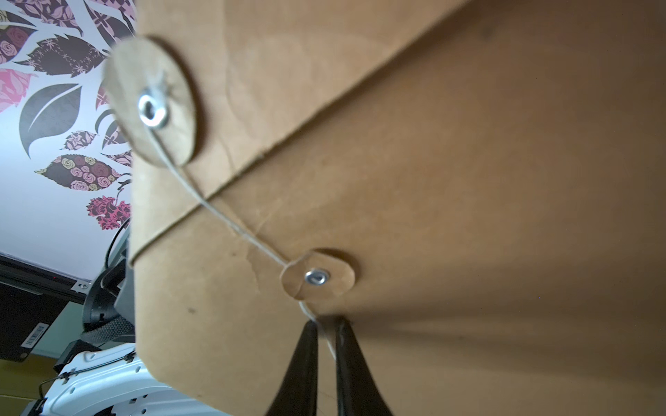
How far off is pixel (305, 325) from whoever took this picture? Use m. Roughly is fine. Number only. 0.09
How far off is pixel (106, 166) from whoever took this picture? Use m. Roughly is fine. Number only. 0.48
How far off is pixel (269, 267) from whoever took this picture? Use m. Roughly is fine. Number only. 0.07
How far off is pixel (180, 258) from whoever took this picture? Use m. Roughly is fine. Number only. 0.07
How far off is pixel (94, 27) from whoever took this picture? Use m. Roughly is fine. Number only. 0.40
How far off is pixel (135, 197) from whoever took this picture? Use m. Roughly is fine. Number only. 0.06
